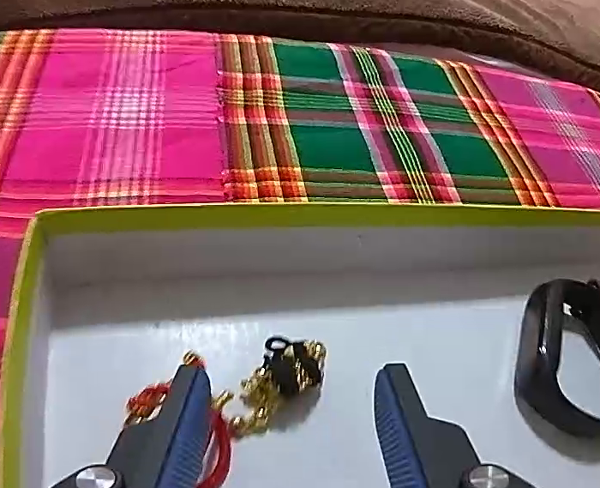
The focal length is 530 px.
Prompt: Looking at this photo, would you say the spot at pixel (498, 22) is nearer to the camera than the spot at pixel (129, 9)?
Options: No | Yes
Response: No

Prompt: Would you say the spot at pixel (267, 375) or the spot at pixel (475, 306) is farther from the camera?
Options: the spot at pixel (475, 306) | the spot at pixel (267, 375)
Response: the spot at pixel (475, 306)

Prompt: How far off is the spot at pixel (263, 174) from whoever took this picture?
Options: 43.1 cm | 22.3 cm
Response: 22.3 cm

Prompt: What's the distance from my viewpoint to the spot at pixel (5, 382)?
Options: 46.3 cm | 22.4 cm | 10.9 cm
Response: 10.9 cm

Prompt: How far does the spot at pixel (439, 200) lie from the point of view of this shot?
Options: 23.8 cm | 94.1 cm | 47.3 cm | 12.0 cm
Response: 23.8 cm

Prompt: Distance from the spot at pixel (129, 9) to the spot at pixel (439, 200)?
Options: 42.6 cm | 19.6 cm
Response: 42.6 cm

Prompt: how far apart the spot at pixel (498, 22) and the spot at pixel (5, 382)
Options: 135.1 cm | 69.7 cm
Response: 69.7 cm

